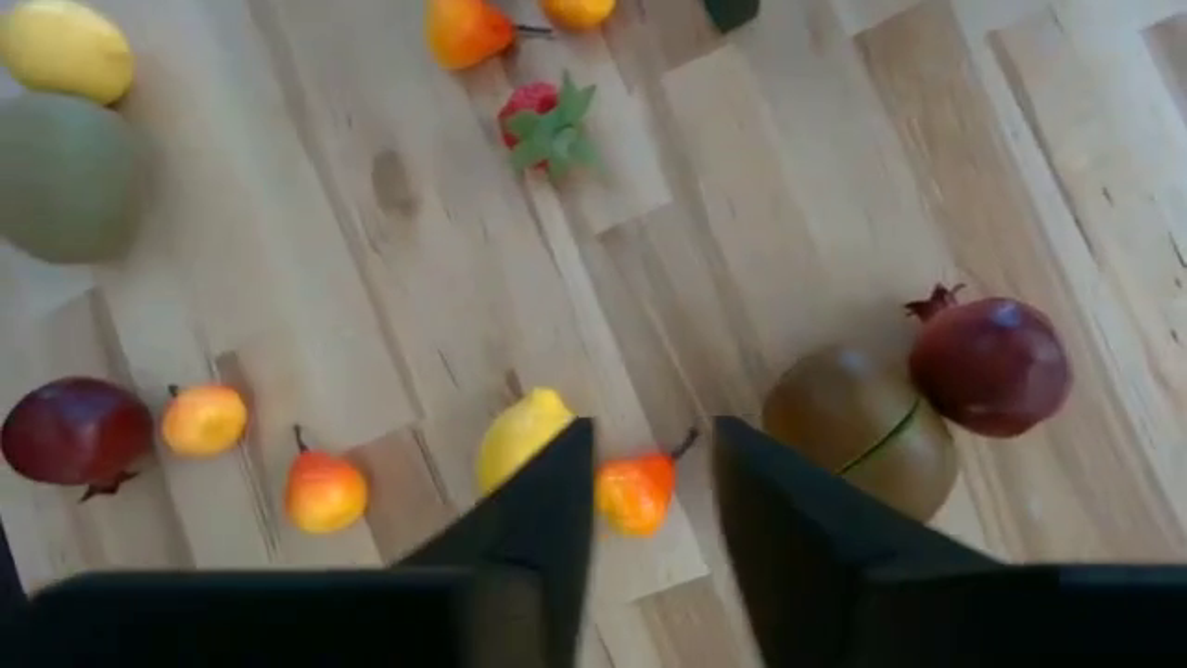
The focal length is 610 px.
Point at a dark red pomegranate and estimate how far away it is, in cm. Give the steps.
Position in the image: (989, 362)
Opposite edges: (988, 297), (988, 435)
Span in pixels = 435 − 297 = 138 px
Actual span ≈ 4.5 cm
Distance from the camera = focal length × actual span / span in pixels = 610 × 4.5 / 138 = 19.9 cm
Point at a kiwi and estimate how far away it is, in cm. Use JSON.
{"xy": [854, 427], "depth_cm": 19.6}
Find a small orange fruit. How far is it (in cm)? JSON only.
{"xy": [637, 492], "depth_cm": 22.1}
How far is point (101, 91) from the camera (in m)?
0.269
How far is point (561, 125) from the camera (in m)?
0.226
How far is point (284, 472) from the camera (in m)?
0.273
